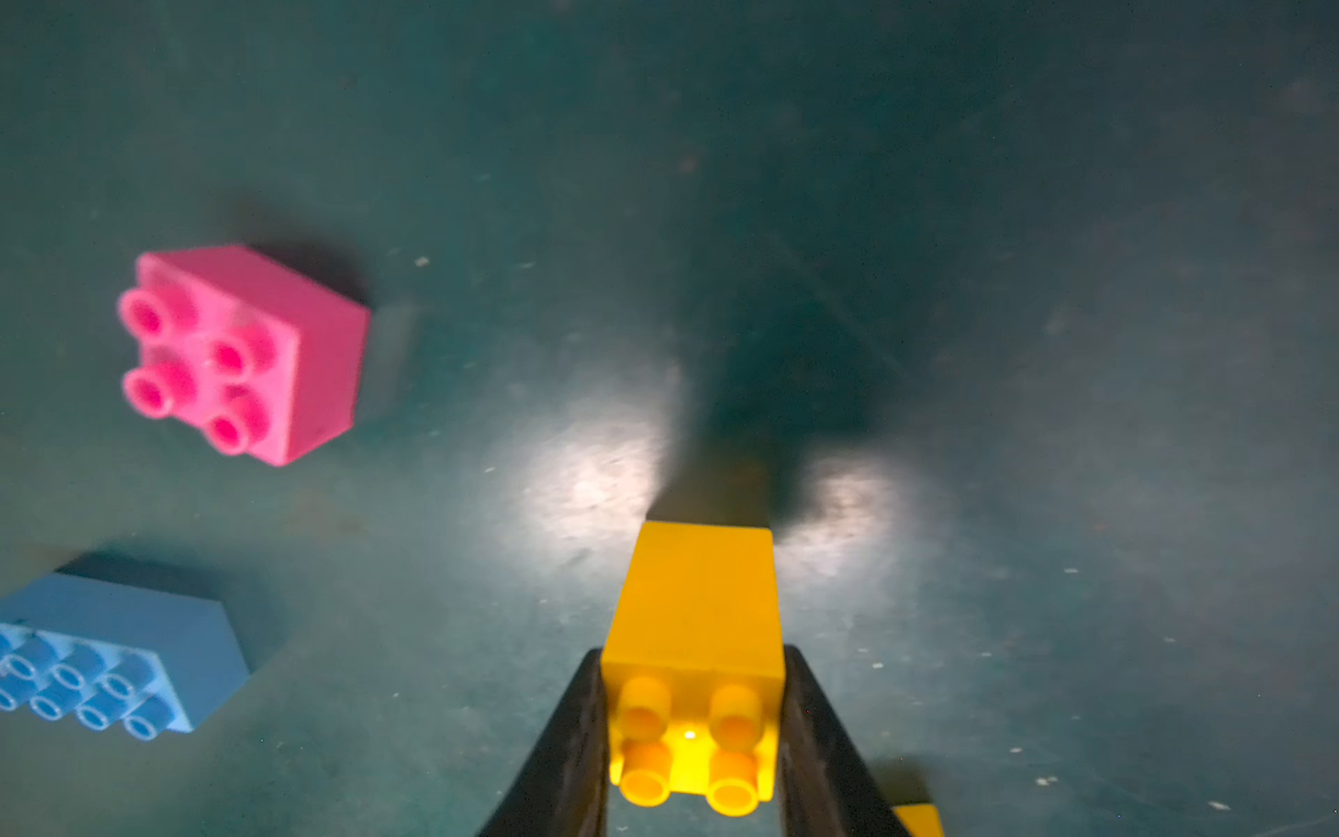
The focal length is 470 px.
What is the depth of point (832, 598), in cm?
11.9
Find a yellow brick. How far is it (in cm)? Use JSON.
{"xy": [694, 660], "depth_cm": 8.0}
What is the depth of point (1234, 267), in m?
0.082
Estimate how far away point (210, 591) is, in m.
0.153
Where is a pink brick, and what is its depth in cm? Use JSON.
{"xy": [248, 338], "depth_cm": 9.0}
